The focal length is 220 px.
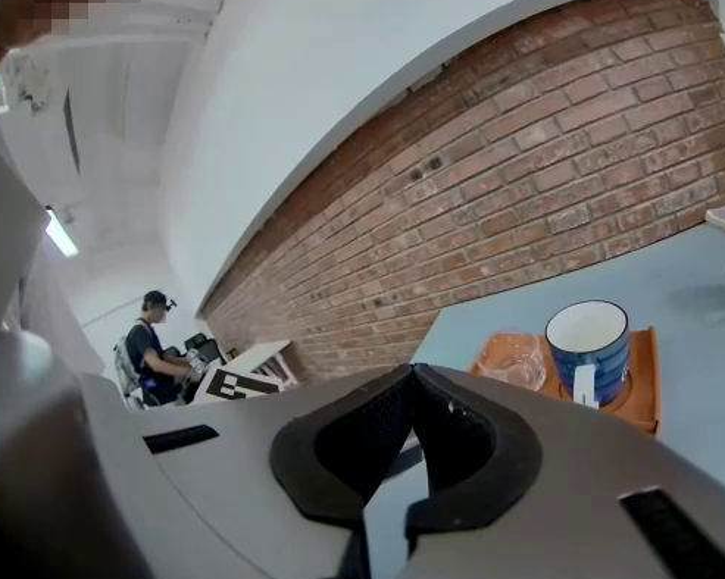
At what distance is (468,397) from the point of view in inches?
2.94

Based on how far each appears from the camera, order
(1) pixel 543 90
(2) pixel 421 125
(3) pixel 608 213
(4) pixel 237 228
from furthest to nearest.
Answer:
(4) pixel 237 228 > (2) pixel 421 125 > (3) pixel 608 213 > (1) pixel 543 90

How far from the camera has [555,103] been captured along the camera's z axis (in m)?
0.284

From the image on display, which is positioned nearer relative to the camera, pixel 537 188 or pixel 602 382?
pixel 602 382

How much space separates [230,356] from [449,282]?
3.517 m

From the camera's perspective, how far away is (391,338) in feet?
3.184

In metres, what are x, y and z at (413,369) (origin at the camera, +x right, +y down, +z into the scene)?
(0.024, 0.039, 0.104)

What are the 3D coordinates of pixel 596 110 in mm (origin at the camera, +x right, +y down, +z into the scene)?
(525, -410, 228)

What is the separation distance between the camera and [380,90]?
43.4 centimetres

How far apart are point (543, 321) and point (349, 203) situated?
0.719m

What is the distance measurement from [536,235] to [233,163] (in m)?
1.273

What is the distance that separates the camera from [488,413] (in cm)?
6.3

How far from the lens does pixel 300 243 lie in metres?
1.064

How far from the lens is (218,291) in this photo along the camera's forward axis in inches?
91.77

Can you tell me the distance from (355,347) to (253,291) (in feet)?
3.142

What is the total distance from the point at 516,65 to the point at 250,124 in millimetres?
965

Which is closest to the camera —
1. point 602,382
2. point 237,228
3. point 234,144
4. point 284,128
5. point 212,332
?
point 602,382

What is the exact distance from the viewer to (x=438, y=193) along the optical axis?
0.577 metres

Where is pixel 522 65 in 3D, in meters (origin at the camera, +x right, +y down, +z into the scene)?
(0.362, -0.546, 0.280)

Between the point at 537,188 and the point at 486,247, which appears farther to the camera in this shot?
the point at 486,247

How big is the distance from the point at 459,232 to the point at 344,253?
0.481m

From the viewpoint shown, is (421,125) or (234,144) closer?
(421,125)

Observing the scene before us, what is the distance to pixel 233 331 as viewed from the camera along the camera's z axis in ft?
8.583
